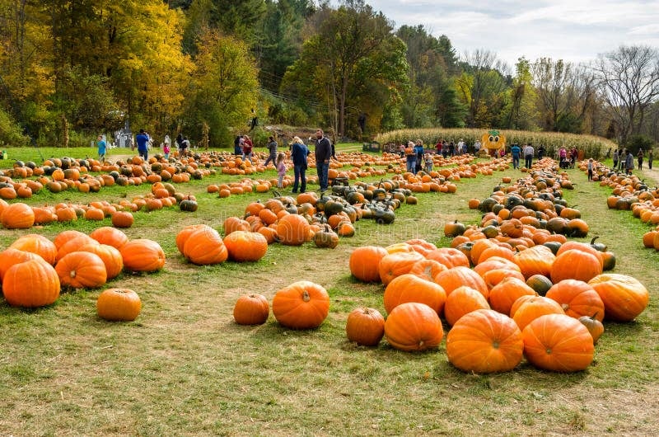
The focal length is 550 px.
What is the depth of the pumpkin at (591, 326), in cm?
497.3
